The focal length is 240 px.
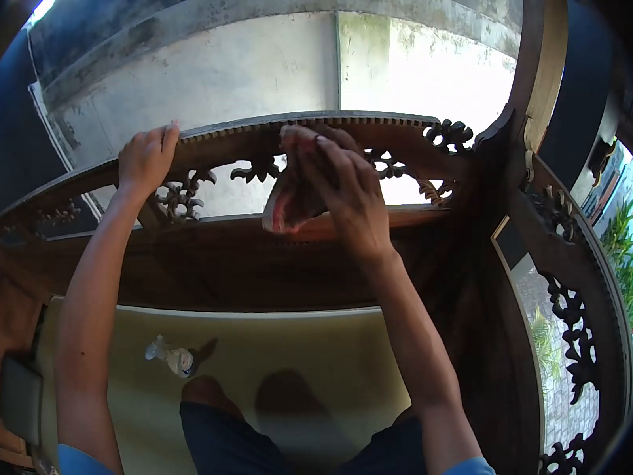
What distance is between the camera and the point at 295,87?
1.297 metres

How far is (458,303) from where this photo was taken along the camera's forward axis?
1.644 feet

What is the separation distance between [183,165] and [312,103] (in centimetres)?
127.7

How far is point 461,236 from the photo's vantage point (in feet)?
1.601

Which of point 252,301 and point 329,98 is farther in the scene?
point 329,98

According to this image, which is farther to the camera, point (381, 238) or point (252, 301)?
point (252, 301)

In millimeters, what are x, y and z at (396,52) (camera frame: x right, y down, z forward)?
(491, -1075, 1062)

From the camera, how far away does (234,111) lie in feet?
4.552

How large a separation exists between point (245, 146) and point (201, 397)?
19.88 inches

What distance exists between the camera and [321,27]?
98.1 centimetres

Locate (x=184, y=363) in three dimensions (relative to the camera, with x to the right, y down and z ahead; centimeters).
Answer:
(-45.2, 44.0, 66.8)

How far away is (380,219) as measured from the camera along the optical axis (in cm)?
31.5

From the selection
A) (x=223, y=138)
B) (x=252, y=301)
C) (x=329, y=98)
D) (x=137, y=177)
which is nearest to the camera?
(x=137, y=177)

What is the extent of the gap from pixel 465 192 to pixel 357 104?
108.3 cm

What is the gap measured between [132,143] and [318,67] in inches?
51.72

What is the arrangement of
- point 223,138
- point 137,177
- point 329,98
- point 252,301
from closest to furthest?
point 137,177 → point 223,138 → point 252,301 → point 329,98

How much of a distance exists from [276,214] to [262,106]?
1379mm

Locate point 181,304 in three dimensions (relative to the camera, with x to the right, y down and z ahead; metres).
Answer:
(-0.457, 0.231, 0.716)

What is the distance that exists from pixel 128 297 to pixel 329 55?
5.243 feet

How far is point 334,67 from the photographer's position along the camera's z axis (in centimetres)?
117.5

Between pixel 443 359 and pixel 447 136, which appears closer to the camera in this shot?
pixel 443 359

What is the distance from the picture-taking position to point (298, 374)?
0.736 meters

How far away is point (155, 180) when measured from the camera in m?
0.270
